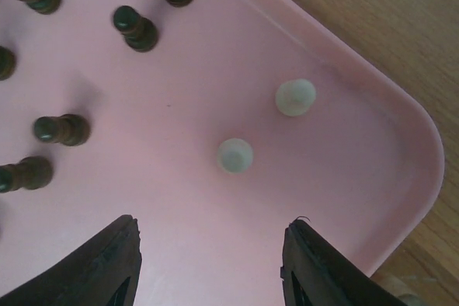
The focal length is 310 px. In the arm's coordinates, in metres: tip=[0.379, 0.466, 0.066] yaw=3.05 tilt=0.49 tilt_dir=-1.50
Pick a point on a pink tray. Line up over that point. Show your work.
Pink tray: pixel (354, 166)
Spot straight below the gripper: (223, 204)
Error right in the image ≈ 0.060 m
Error up in the image ≈ 0.019 m
Image right, in the arm's axes = (cos(yaw), sin(yaw)) = (cos(3.05), sin(3.05)) = (-0.996, 0.091)
Image up, in the arm's axes = (-sin(yaw), cos(yaw)) = (-0.091, -0.996)
Move = error right * image right + error up * image up = 0.060 * (-0.996, 0.091) + 0.019 * (-0.091, -0.996) = (-0.061, -0.013) m
New position = tip + move = (0.379, 0.466) + (-0.061, -0.013) = (0.318, 0.453) m
Length of the move = sqrt((-0.061)^2 + (-0.013)^2) = 0.062 m
Lined up before moving (within 0.02 m)? 0.062 >= 0.02, so no
